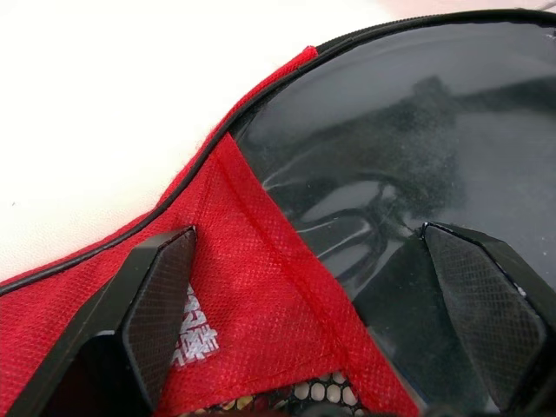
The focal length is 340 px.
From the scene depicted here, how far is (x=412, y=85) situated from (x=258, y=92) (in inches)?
2.19

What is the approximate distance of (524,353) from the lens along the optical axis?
6.3cm

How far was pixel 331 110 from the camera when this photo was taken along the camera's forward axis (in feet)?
0.383

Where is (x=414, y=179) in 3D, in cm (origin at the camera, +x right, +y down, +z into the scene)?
(4.6, -1.0, 11.0)

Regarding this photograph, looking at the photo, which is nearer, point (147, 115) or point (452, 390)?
point (452, 390)

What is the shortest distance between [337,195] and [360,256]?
2.0 cm

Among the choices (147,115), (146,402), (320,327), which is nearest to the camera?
(146,402)

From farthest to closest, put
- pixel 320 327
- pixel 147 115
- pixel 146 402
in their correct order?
pixel 147 115, pixel 320 327, pixel 146 402

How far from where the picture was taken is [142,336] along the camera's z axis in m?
0.065

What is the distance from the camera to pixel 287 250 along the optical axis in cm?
9.4

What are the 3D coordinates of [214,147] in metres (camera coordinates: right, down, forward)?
(-0.020, -0.021, 0.114)

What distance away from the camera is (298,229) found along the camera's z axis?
10.1 cm

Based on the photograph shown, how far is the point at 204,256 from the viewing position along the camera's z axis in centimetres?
10.4

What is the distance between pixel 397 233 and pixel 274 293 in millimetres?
41

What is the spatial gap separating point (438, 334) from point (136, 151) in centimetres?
11.4

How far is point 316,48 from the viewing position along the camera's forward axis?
125 mm

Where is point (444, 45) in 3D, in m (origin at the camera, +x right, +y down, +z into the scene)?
(0.064, -0.062, 0.127)

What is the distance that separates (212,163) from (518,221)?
9.9 cm

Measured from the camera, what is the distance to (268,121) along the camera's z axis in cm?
11.3

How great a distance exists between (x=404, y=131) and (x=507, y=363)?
7.6cm

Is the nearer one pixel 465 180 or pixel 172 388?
pixel 172 388

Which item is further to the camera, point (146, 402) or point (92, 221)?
point (92, 221)

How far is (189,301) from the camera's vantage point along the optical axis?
0.097 metres
